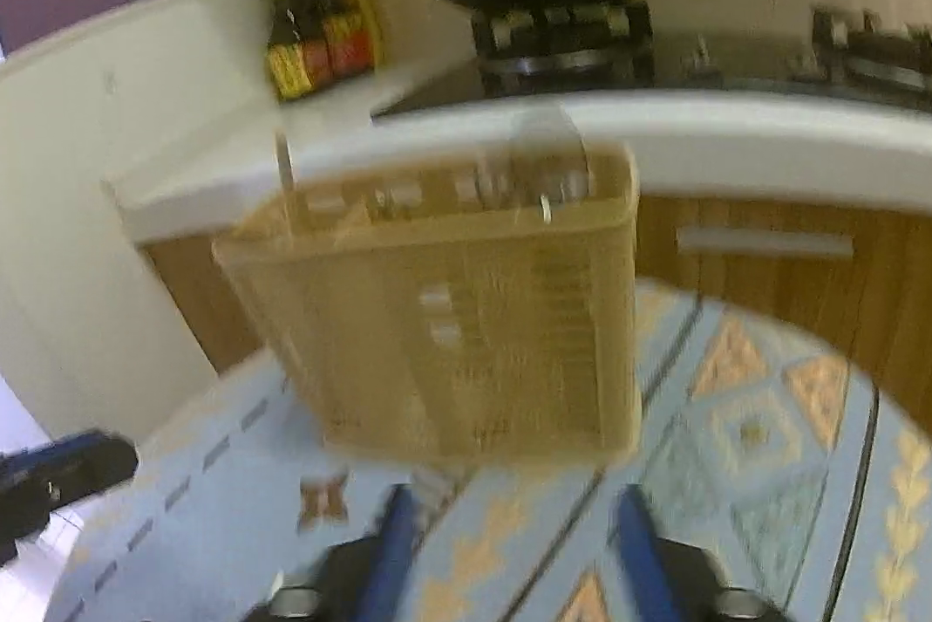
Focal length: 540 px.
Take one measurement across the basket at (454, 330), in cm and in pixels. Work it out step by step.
Physical size ≈ 16.3 cm
Opposite edges: (425, 162), (430, 468)
Size in pixels = √((430 - 425)² + (468 - 162)²) = 306 px
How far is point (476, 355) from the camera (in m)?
0.23
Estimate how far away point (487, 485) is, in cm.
28.1
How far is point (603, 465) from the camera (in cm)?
27.9
